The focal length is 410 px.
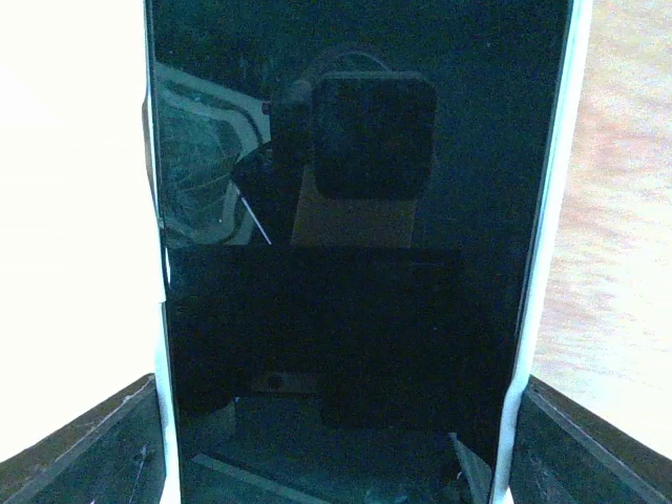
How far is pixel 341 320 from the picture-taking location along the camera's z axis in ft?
0.271

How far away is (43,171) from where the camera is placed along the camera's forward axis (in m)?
0.090

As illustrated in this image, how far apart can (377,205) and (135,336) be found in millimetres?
66

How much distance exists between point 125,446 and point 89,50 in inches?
3.01

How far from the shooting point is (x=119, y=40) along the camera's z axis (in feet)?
0.264

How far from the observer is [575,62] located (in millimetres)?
70

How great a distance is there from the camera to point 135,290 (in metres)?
0.095

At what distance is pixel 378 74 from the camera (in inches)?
2.80

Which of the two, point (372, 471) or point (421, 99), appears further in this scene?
point (372, 471)

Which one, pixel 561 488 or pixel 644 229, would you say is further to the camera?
pixel 644 229

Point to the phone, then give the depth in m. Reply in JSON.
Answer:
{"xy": [357, 263], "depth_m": 0.079}

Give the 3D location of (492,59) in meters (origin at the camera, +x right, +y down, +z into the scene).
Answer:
(0.027, -0.032, 0.069)

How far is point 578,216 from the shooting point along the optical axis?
9.2cm

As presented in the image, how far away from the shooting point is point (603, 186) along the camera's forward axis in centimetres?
9.0

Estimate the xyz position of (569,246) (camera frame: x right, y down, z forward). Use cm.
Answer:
(5.4, -0.1, 9.4)

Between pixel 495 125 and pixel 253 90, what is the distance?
0.043 meters

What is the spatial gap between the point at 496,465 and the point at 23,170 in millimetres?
120
